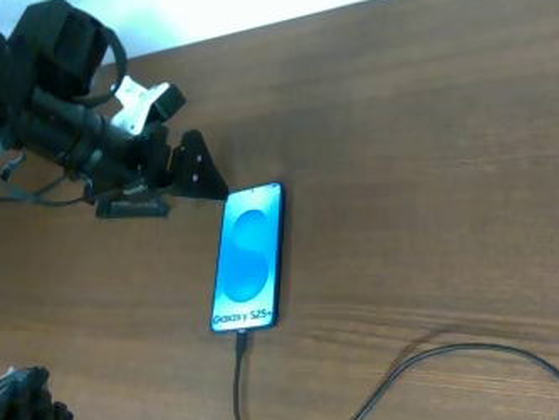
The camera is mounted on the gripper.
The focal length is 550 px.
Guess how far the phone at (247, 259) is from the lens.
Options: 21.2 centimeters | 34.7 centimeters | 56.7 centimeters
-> 56.7 centimeters
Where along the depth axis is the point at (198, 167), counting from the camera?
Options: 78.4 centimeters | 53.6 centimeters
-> 53.6 centimeters
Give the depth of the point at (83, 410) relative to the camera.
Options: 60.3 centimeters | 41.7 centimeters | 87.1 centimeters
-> 60.3 centimeters
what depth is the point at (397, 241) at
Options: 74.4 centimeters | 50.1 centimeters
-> 50.1 centimeters
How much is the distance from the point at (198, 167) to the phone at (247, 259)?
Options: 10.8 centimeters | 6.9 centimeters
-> 10.8 centimeters
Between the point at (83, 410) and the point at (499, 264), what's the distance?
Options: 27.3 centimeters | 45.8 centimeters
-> 45.8 centimeters
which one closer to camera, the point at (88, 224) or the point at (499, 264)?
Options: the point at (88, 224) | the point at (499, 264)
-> the point at (499, 264)
